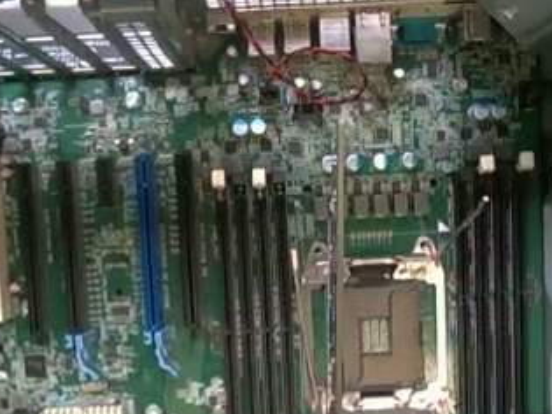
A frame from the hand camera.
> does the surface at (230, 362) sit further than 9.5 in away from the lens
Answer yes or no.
Yes
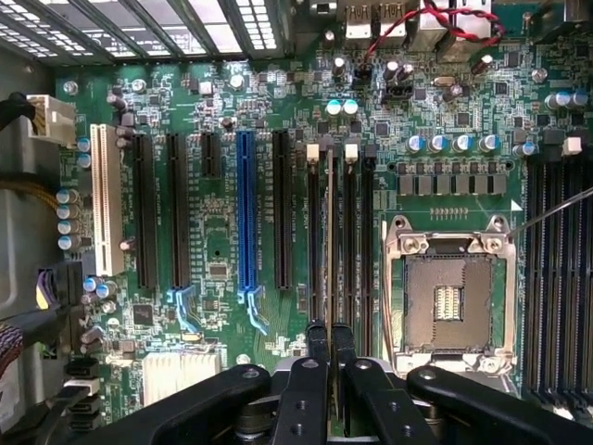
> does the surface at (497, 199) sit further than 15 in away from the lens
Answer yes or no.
No
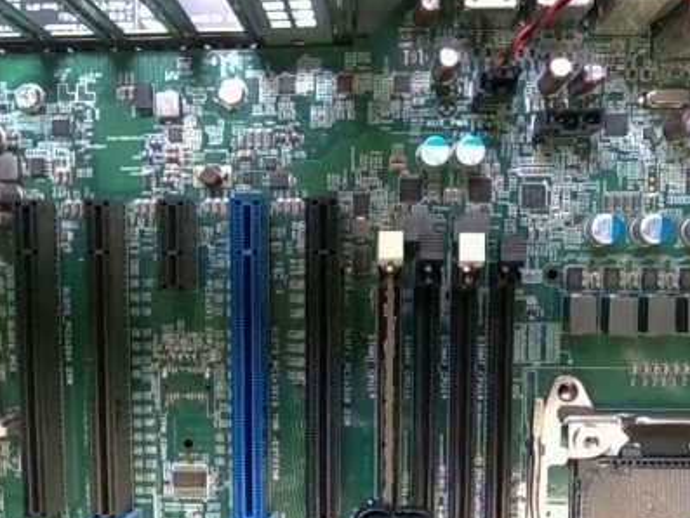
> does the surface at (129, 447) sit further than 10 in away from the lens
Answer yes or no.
No
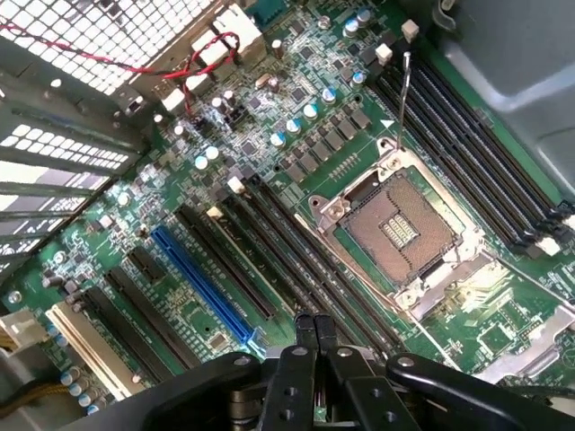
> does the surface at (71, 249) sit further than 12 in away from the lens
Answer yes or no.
No
